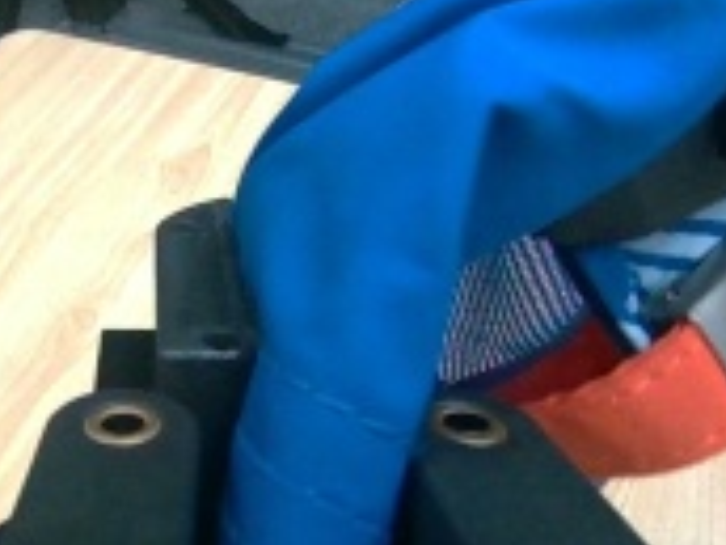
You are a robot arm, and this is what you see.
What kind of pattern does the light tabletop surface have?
Wood grain
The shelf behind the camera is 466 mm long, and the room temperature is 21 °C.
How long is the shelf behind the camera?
466 mm
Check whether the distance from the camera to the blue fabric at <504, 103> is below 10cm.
Yep
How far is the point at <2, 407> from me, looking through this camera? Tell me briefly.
39.0cm or so.
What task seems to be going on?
The gripper seems to be picking up or handling a piece of blue cloth.
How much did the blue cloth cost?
I can't tell the cloth's price from the photo.
